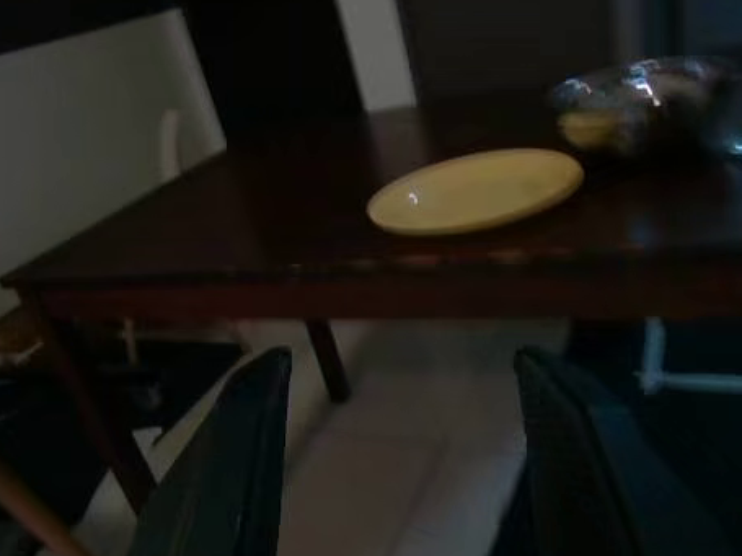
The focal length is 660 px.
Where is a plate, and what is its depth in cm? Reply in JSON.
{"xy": [473, 189], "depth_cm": 65.9}
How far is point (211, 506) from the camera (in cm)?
6.9
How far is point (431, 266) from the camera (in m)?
0.57
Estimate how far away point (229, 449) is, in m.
0.08
